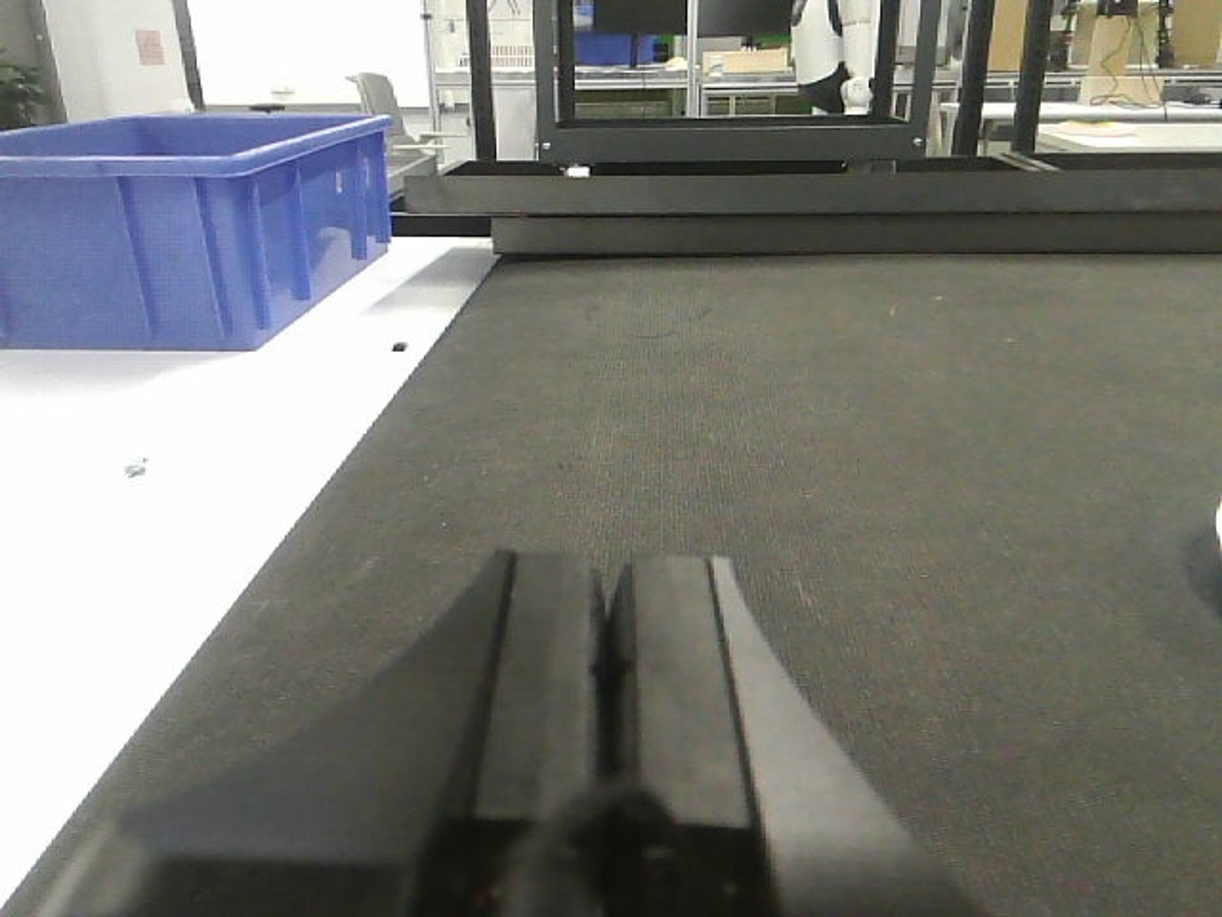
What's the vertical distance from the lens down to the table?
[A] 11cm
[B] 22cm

B

